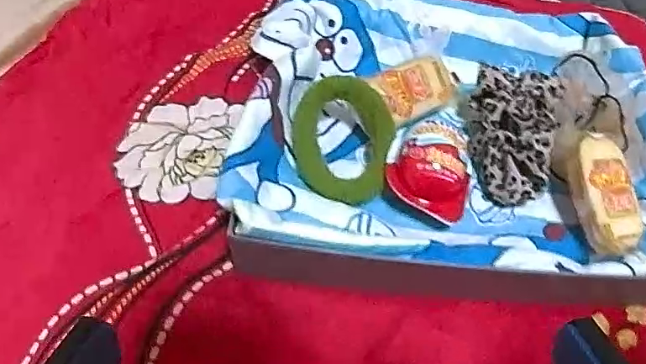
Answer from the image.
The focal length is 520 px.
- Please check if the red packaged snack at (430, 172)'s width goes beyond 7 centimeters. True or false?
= false
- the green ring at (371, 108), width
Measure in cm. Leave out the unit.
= 6.3
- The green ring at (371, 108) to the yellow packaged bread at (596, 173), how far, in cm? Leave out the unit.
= 15.4
